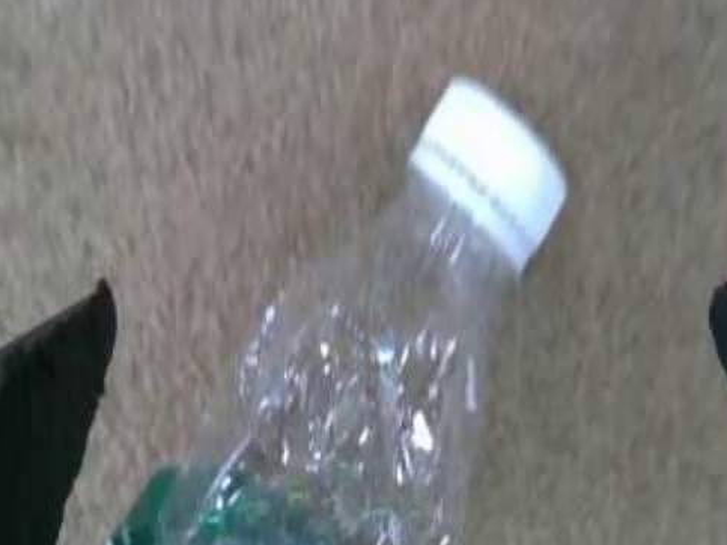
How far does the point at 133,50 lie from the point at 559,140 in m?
0.11

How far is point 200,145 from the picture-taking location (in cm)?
19.6

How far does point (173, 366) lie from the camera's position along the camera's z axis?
20.1cm

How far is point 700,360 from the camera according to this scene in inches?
6.64

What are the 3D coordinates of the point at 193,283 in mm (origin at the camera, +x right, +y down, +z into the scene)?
(-47, 3, 199)

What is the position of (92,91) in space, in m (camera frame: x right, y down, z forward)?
(-0.074, -0.037, 0.200)

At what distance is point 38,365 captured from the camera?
0.10 metres

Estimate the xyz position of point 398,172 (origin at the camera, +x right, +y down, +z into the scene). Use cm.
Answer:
(0.8, -1.9, 18.6)

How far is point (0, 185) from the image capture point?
206 millimetres

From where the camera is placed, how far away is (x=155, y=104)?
0.20 m

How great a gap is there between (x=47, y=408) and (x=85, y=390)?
12 millimetres

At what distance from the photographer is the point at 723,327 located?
0.12 metres

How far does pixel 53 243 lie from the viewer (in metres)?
0.21

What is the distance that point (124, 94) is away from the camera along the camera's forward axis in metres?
0.20
